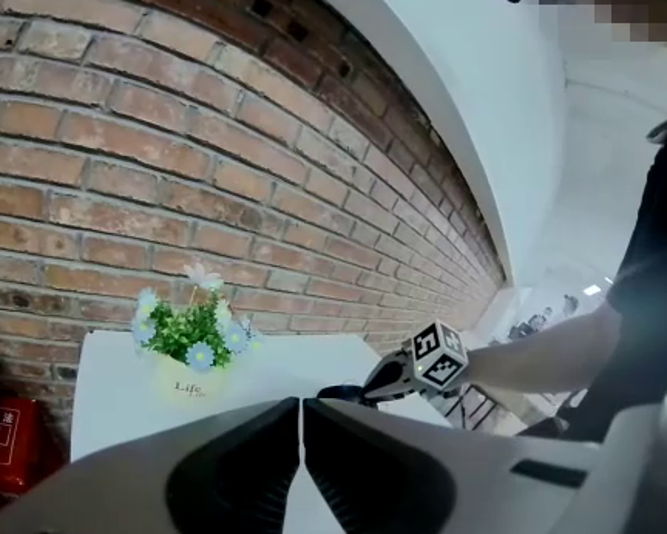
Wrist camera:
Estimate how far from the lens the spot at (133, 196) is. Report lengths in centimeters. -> 27.6 centimeters, roughly.
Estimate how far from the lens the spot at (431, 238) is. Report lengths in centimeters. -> 89.8 centimeters, roughly.
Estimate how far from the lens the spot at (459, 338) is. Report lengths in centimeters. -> 37.0 centimeters, roughly.
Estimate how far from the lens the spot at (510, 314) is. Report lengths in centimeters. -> 247.2 centimeters, roughly.
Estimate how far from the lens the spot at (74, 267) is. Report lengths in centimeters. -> 24.3 centimeters, roughly.
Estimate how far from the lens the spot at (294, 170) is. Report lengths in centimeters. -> 43.9 centimeters, roughly.
